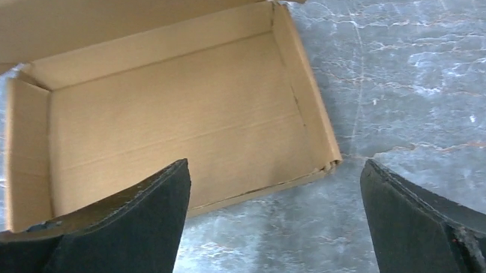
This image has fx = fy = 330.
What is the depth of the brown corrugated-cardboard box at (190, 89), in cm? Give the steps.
Physical size ≈ 21.9 cm
Edges: (8, 89), (317, 89)
Apparent size = 317 − 8 = 309 px
Depth = focal length × physical size / apparent size = 330 × 21.9 / 309 = 23.4 cm
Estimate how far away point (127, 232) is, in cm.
8.7
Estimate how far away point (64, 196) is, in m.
0.233
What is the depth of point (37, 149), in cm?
23.4
